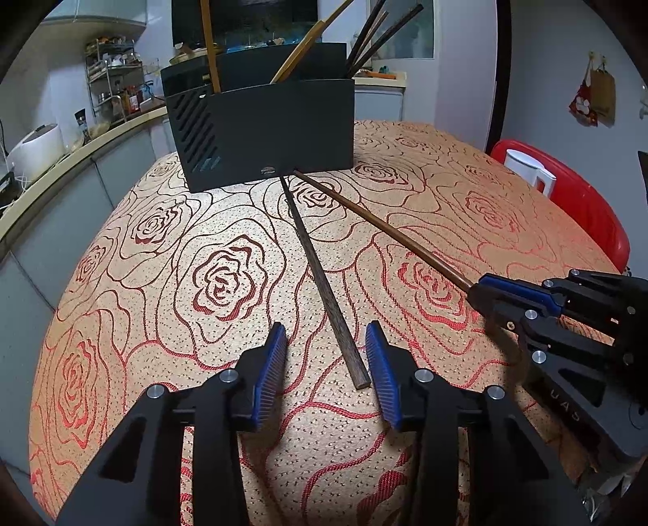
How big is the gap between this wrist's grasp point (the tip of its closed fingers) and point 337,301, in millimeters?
23

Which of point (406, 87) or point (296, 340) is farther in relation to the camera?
point (406, 87)

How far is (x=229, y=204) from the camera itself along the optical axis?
235mm

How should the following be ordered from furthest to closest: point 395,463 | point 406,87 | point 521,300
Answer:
point 406,87 > point 521,300 > point 395,463

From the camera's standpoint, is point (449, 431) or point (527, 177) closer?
point (449, 431)

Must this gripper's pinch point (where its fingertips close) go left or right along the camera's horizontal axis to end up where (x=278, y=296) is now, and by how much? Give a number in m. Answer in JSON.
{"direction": "left", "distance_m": 0.027}

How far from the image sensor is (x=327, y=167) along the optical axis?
28.3 centimetres

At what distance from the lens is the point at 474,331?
12.5 cm

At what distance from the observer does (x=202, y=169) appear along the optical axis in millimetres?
251

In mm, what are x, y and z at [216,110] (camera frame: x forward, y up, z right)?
(206, 165, -112)

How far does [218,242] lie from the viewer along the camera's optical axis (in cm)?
19.2

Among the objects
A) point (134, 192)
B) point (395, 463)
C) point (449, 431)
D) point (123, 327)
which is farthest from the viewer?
point (134, 192)

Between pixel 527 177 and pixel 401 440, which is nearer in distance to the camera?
pixel 401 440

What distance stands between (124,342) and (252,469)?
0.12 metres

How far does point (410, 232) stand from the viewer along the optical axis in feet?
0.63

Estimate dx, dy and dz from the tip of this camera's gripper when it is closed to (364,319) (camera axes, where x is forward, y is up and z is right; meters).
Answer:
(0.007, 0.006, 0.023)

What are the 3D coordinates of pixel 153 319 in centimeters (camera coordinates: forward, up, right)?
(13.7, -3.4, -11.4)

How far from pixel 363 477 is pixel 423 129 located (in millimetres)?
611

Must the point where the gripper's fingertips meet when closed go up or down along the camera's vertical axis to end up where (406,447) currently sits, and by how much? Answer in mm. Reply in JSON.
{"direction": "down", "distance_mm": 44}

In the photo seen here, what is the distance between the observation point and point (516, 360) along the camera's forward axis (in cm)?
10.6

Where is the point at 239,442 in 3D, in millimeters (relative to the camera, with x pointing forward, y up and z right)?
(88, -79, -38)

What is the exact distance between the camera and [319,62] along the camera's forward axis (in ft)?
0.72

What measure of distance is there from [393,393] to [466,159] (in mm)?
412

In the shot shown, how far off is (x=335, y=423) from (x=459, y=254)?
15.0 centimetres

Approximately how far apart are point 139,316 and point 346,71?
12.83 inches

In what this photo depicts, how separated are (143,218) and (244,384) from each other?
0.887ft

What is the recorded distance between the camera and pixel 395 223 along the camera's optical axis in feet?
0.66
